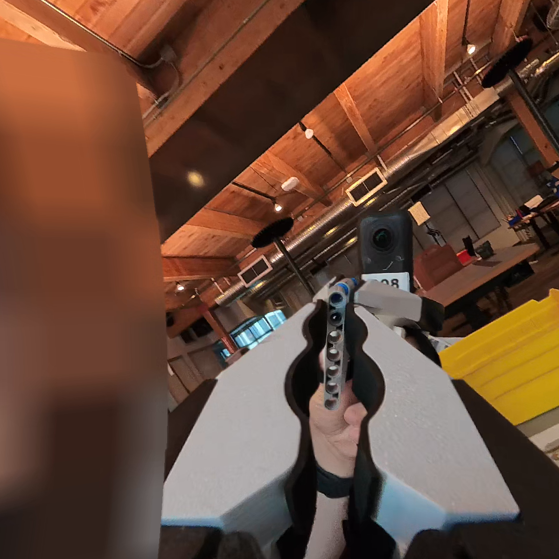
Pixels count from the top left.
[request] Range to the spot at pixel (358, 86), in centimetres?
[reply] 533.0cm
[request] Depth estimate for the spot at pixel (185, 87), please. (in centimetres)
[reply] 335.4cm
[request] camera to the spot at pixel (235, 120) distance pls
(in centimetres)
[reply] 326.8cm
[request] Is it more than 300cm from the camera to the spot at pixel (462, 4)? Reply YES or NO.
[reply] YES
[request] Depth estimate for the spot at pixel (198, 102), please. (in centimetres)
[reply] 333.9cm
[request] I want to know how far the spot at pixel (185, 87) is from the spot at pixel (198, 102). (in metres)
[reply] 0.138m
